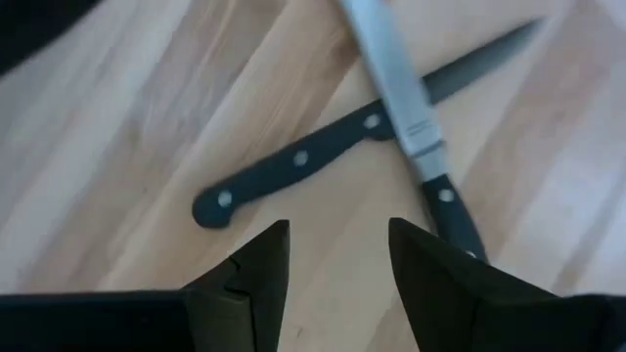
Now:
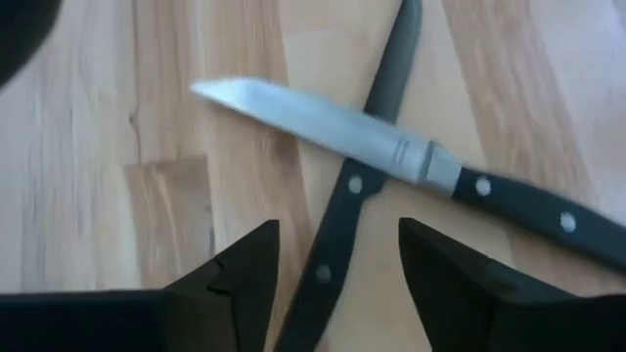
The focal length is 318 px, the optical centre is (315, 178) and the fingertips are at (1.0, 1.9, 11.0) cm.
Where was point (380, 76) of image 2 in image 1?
[454, 66]
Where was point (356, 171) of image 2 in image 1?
[379, 113]
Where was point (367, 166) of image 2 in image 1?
[387, 117]
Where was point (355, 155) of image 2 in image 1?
[388, 104]
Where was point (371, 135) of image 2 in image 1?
[411, 98]
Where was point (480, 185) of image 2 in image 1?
[444, 193]
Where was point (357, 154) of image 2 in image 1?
[391, 104]
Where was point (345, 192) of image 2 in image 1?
[360, 120]
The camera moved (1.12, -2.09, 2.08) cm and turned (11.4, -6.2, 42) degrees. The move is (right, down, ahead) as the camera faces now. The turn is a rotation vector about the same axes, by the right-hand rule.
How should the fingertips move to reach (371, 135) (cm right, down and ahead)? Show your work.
Match in image 1: (411, 98)
Lens distortion: small
With the camera's turn undone = (411, 98) rotated by (-11.4, 6.2, -42) degrees = (385, 102)
Parallax in y = 102 - 135 = -33 px
Pixels from centre = 102 - 178 = -76 px
Depth = (focal length · move down - pixels from centre · move ahead) / parallax = (318 · (-2.09) - (-76) · 2.08) / (-33) = (-664.62 - (-158.08)) / (-33) = -506.54 / (-33) = 15.3 cm
Right of the camera = (x - centre x) · depth / focal length = (371 - 315) · 15.3 / 318 = 2.7 cm
Down from the camera = (y - centre y) · depth / focal length = (135 - 178) · 15.3 / 318 = -2.1 cm
Offset = (right, down, depth) - fingertips = (2.7, -2.1, 15.3) - (1.0, 1.9, 11.0) = (1.7, -4.0, 4.3) cm
Is that point where the fingertips would close? no
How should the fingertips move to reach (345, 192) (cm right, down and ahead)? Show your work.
Match in image 1: (360, 120)
Lens distortion: small
With the camera's turn undone = (360, 120) rotated by (-11.4, 6.2, -42) degrees = (363, 151)
Parallax in y = 151 - 192 = -41 px
Pixels from centre = 151 - 178 = -27 px
Depth = (focal length · move down - pixels from centre · move ahead) / parallax = (318 · (-2.09) - (-27) · 2.08) / (-41) = (-664.62 - (-56.16)) / (-41) = -608.46 / (-41) = 14.8 cm
Right of the camera = (x - centre x) · depth / focal length = (345 - 315) · 14.8 / 318 = 1.4 cm
Down from the camera = (y - centre y) · depth / focal length = (192 - 178) · 14.8 / 318 = 0.7 cm
Offset = (right, down, depth) - fingertips = (1.4, 0.7, 14.8) - (1.0, 1.9, 11.0) = (0.4, -1.2, 3.8) cm
Is that point where the fingertips would close? no
